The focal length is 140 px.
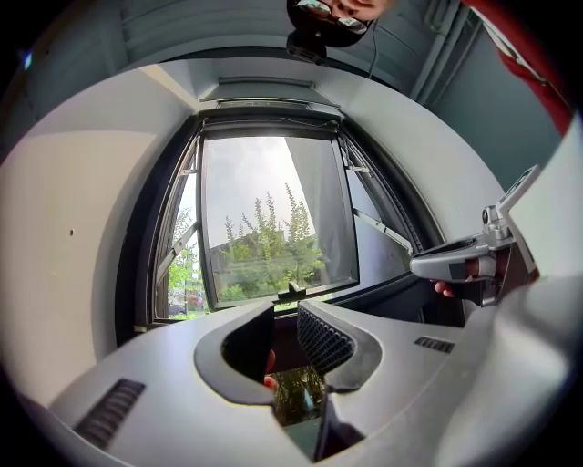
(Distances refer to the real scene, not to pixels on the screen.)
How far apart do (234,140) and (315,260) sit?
0.680m

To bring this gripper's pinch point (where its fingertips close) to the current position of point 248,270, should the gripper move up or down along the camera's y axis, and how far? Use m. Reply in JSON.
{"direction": "down", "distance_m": 0.098}

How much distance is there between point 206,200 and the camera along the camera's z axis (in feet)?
1.689

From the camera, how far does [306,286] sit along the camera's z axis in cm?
60.1

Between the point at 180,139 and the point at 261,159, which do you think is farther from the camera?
the point at 261,159

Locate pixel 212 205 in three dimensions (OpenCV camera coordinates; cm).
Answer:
(-31.9, -11.7, 52.1)

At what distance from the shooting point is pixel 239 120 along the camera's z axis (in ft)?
1.618

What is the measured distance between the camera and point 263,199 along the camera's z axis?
574mm

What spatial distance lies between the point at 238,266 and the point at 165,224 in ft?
1.081

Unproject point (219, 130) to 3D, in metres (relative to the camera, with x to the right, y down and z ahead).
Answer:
(-0.321, -0.473, 0.505)

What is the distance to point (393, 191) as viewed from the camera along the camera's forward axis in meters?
0.384

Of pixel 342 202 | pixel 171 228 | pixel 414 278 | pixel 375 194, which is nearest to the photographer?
pixel 414 278

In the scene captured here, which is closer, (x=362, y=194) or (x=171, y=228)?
(x=171, y=228)

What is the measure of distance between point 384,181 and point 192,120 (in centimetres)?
77.9

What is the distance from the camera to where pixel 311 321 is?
0.264 ft

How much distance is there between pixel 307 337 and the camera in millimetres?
86

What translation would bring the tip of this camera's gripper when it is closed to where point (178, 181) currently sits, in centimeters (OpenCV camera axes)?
(-34.9, -21.2, 22.8)

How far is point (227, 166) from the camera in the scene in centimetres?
54.2

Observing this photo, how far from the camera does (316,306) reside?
3.45 inches

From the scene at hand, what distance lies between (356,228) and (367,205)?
133mm

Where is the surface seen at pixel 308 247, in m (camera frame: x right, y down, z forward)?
(0.083, 0.062, 0.610)

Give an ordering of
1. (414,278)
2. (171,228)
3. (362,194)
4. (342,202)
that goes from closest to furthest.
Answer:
1. (414,278)
2. (171,228)
3. (362,194)
4. (342,202)

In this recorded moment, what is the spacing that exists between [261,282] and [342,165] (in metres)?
0.668

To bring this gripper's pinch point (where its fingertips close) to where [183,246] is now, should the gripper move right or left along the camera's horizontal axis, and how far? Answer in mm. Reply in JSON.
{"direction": "left", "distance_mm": 333}

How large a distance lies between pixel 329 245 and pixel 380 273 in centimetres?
27.9

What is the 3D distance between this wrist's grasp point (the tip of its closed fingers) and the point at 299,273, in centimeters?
50.2
